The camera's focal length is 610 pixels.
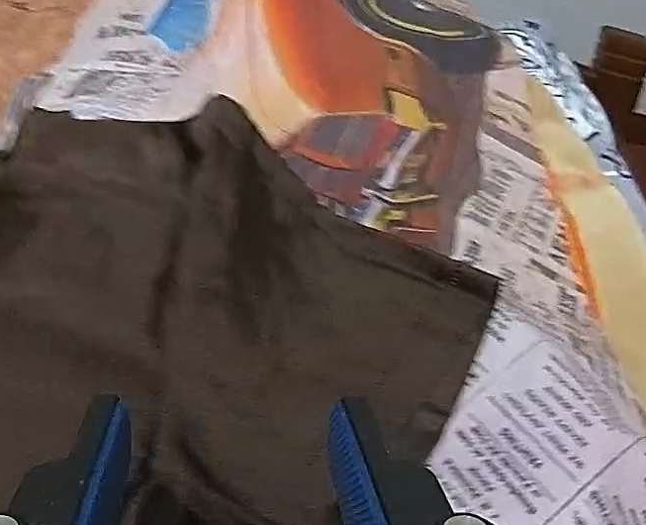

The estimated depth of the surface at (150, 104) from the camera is twelve inches.
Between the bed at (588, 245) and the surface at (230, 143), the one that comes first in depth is the surface at (230, 143).
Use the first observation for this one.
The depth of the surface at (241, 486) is six inches.
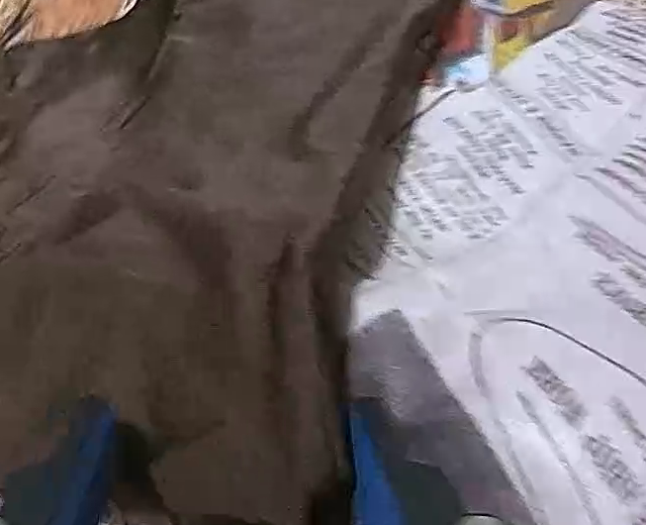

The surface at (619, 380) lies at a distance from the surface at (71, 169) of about seven inches.
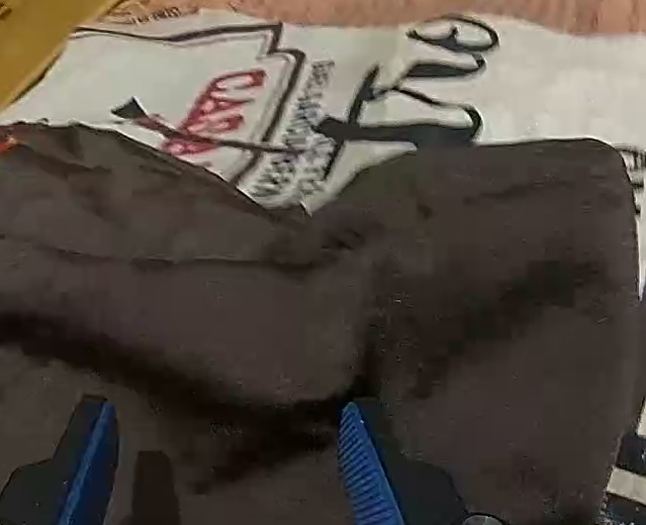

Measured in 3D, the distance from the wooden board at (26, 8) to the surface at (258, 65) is thirteen inches.
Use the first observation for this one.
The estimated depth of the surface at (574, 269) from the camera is twelve inches.
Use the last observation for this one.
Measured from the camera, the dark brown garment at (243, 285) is five inches away.
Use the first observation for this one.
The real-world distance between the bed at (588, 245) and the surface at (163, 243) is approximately ten inches.
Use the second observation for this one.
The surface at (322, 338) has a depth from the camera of five inches.
